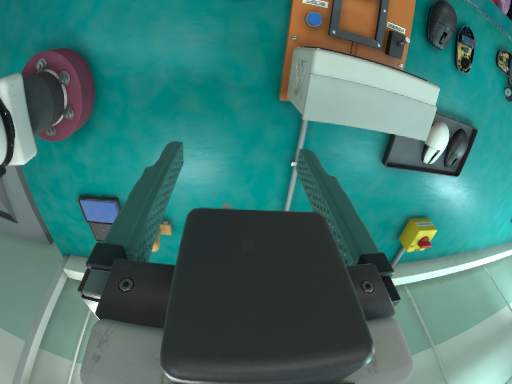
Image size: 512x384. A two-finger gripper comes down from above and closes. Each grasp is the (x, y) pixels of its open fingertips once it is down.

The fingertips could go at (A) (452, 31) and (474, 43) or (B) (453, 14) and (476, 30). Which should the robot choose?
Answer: A

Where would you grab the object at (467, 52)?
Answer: [[452, 45], [475, 53]]

